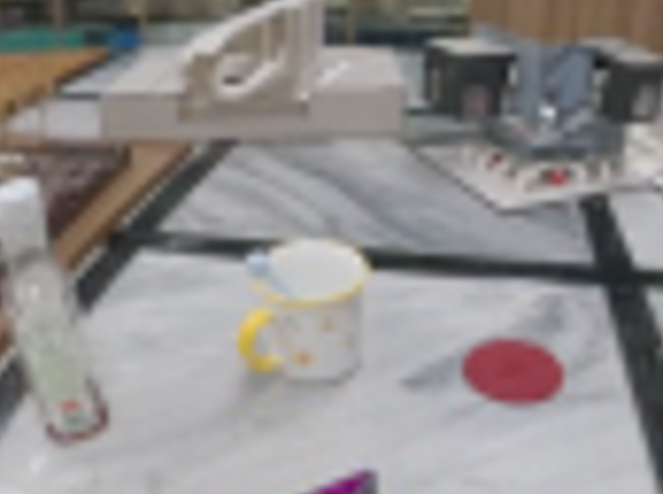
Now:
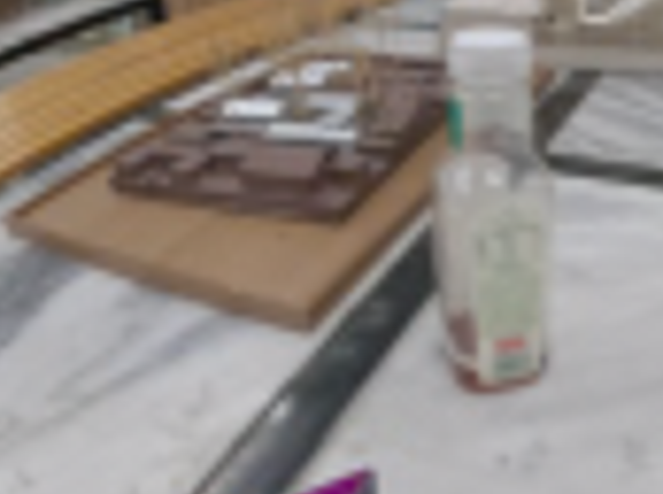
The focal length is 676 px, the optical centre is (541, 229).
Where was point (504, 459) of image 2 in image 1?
[71, 492]
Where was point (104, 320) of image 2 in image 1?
out of view
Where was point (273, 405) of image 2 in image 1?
out of view
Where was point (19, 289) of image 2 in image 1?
out of view
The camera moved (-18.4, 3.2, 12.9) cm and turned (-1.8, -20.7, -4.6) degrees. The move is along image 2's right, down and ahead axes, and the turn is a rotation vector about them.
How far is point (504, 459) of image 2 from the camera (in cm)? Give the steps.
In image 1: (71, 492)
Lens distortion: too large to triangulate
Depth by eye ≈ 35.3 cm
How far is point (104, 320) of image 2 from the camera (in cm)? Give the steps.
In image 1: out of view, so can't triangulate
Depth by eye ≈ 43.8 cm
